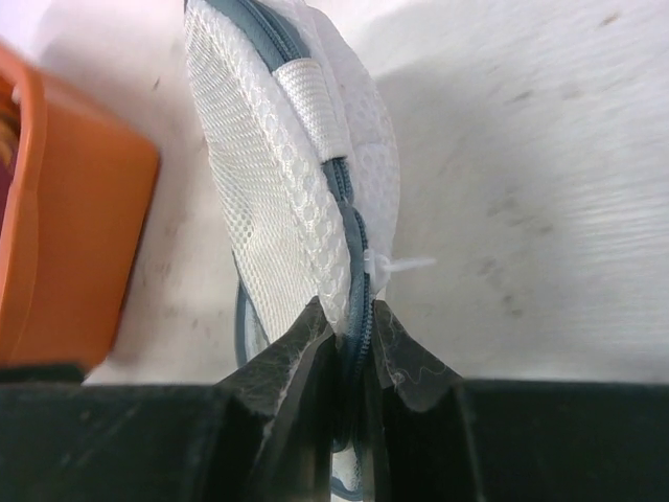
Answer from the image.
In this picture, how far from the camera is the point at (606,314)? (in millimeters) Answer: 173 millimeters or so.
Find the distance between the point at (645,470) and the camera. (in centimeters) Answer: Close to 2.9 centimeters.
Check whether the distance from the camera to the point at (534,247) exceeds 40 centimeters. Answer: No.
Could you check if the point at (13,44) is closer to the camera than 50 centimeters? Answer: No.
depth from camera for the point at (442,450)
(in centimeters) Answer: Estimated at 4.0 centimeters.
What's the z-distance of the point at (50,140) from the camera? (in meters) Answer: It's roughly 0.300 meters from the lens.
